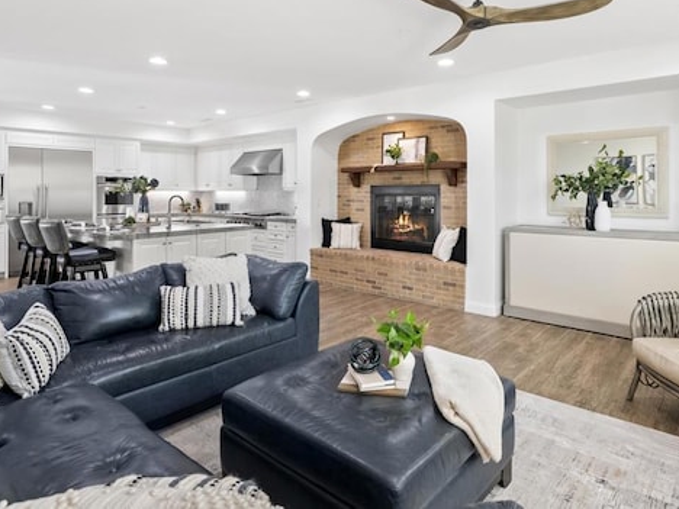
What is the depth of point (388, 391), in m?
1.945
